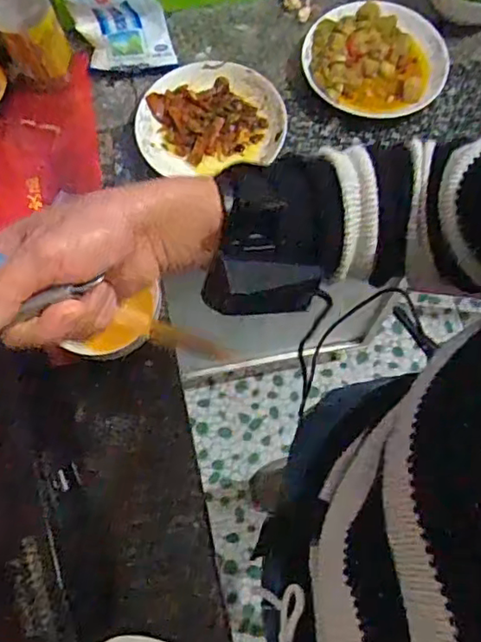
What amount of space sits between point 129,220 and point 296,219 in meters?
0.104

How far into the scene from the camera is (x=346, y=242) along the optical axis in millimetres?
373

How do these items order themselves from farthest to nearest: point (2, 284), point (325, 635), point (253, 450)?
1. point (253, 450)
2. point (325, 635)
3. point (2, 284)

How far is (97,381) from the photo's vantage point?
24.62 inches

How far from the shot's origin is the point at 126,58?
76.1 centimetres

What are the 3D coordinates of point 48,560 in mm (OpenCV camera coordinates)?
(-176, 219, 566)

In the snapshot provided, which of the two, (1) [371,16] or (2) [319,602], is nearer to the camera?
(2) [319,602]

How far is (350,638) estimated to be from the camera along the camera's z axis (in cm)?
34.3

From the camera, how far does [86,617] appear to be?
559 millimetres

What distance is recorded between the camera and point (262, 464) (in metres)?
1.385

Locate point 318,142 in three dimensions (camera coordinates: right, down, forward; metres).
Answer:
(0.102, -0.232, 0.756)

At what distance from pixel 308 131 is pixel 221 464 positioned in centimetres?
86.2

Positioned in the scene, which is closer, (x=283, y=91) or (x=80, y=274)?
(x=80, y=274)

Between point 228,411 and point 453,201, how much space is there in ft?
3.679

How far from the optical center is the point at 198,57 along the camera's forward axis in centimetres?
78.9

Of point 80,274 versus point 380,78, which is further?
point 380,78

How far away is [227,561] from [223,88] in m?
1.007

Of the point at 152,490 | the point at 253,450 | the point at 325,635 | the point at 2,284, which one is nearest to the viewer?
the point at 2,284

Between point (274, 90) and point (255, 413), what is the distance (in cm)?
84.7

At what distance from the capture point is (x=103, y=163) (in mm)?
749

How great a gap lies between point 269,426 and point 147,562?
0.828 m

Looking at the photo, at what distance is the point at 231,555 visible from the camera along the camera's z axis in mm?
1332

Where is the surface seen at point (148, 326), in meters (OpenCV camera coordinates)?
(-0.059, 0.003, 0.381)
